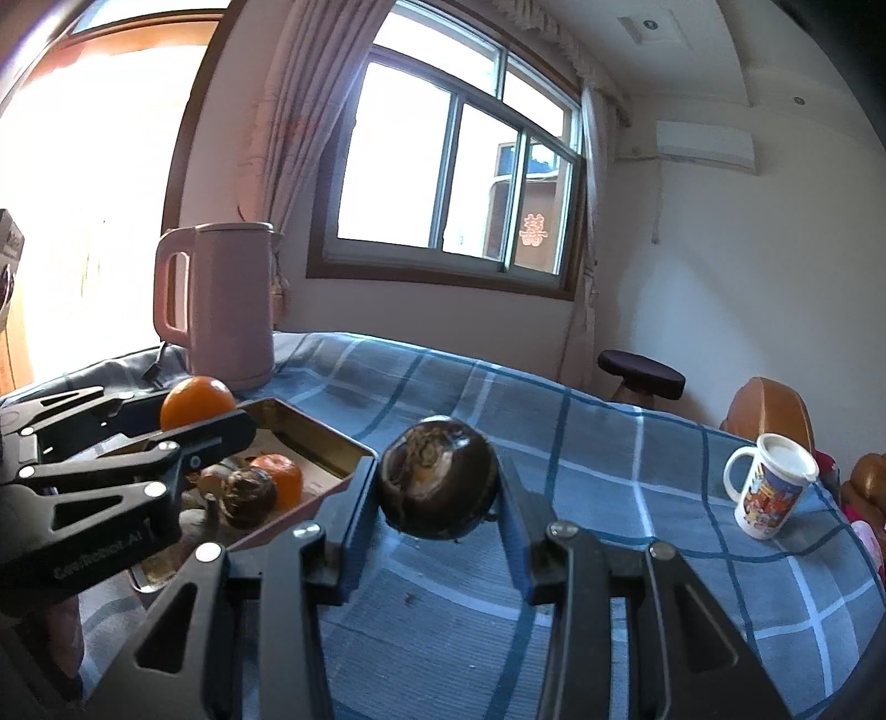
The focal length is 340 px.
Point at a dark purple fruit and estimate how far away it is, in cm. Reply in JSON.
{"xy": [438, 473], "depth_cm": 9.9}
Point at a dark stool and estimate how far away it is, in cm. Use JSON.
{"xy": [647, 378], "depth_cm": 171.0}
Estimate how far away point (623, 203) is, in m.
2.066
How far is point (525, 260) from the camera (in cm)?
203.9
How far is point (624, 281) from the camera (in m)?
2.203
